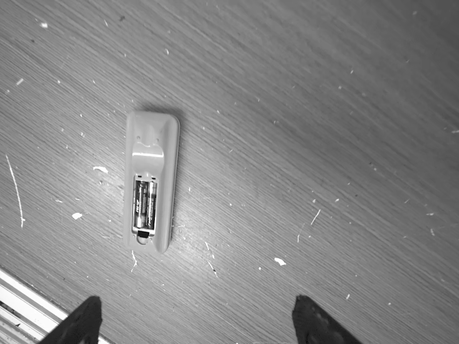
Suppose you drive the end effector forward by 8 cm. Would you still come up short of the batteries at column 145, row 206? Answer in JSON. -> {"value": true}
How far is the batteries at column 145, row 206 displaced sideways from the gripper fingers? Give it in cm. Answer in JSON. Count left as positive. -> {"left_cm": 5.1}
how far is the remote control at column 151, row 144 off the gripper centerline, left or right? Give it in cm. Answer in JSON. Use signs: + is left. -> {"left_cm": 4.1}
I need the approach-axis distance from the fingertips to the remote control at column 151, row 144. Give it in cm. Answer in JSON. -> {"value_cm": 12.4}
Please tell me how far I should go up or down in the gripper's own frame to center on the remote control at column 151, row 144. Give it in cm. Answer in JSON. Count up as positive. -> {"up_cm": 3.5}
